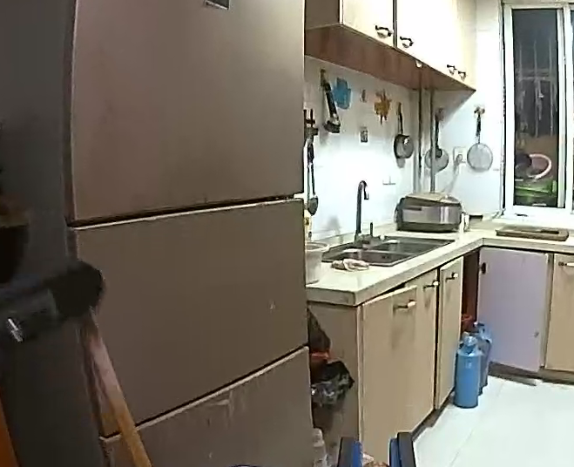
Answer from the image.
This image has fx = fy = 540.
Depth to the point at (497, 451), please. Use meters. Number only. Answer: 1.97
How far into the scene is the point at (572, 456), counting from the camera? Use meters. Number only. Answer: 1.85
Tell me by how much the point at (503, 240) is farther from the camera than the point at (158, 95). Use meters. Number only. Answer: 1.83
